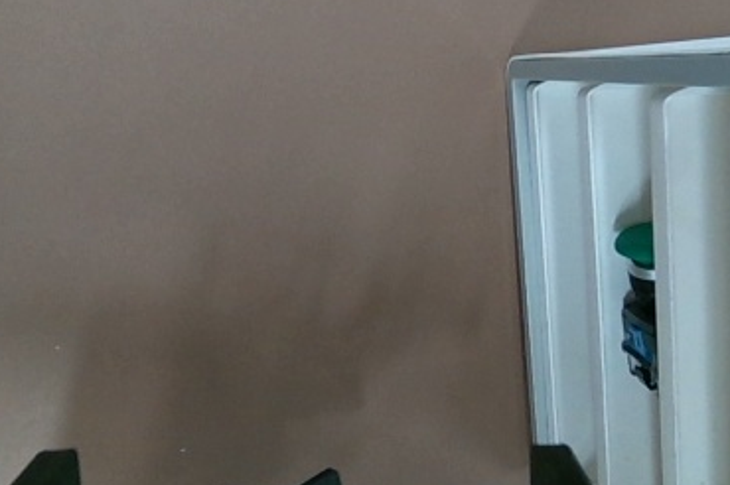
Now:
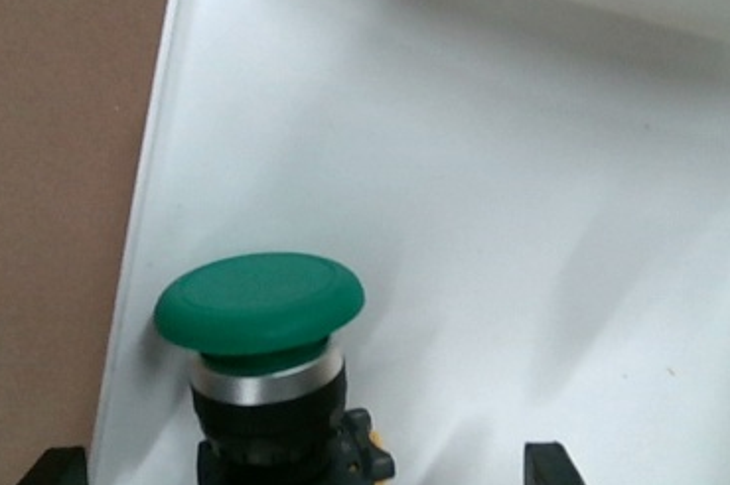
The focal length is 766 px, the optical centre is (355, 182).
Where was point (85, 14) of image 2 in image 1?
[205, 174]
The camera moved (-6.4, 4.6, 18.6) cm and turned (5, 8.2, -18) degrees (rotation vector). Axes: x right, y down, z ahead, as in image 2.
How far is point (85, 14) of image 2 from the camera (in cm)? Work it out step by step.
Same point in image 1: (205, 174)
Lens distortion: small
Without the rotation = (205, 174) rotated by (-5, -8.2, 18) degrees = (89, 176)
Parallax in y = 176 − 14 = 162 px
Pixels from centre = 176 − 182 = -6 px
Depth = (focal length × move down − pixels from centre × move ahead) / parallax = (766 × 4.6 − (-6) × 18.6) / 162 = (3523.6 − (-111.6)) / 162 = 3635.2 / 162 = 22.4 cm
